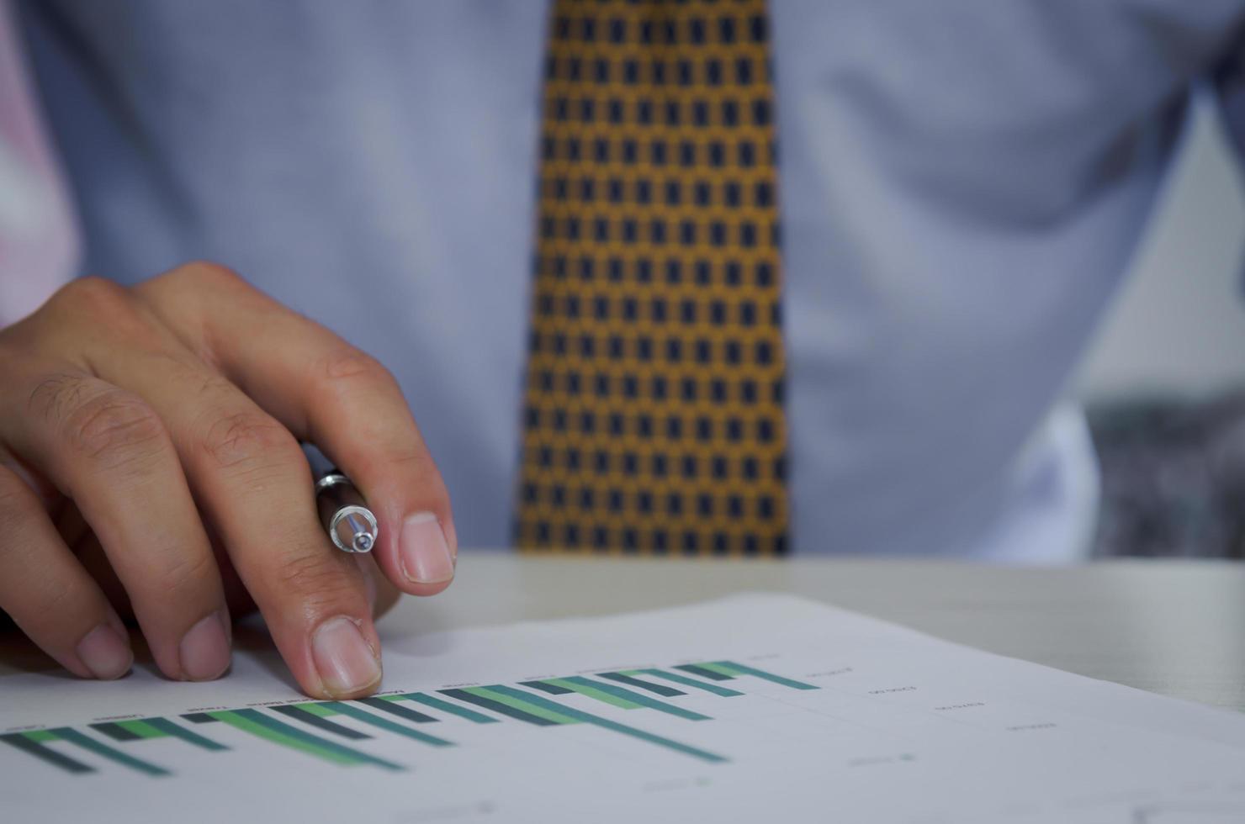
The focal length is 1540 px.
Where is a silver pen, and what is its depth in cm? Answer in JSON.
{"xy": [345, 513], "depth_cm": 30.9}
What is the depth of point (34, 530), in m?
0.316
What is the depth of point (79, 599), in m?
0.310
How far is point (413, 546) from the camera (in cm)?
31.7
